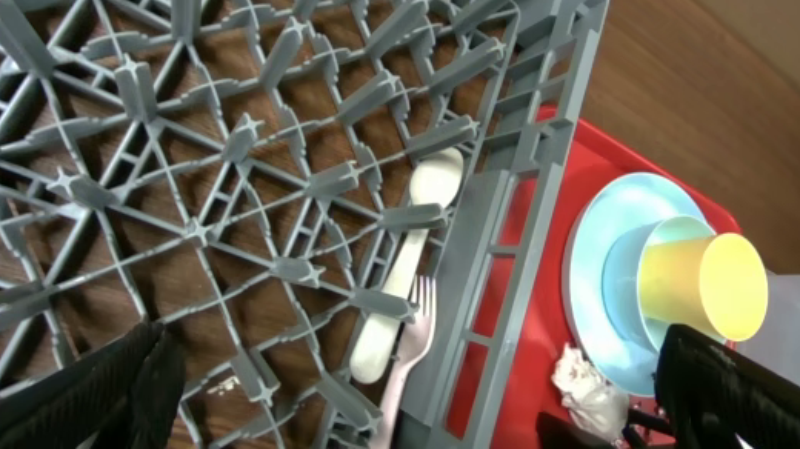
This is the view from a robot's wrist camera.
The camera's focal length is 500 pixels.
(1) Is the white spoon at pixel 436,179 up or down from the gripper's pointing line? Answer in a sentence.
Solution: You'd move down.
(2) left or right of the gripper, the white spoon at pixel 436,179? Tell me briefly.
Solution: Right, judging by the image.
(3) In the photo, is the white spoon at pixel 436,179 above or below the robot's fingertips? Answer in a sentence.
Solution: The white spoon at pixel 436,179 appears above the robot's fingertips in the photo.
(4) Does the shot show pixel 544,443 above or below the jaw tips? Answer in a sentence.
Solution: Pixel 544,443 appears below the jaw tips in the shot.
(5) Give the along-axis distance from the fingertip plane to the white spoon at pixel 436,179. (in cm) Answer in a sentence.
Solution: I'd say 22.9cm.
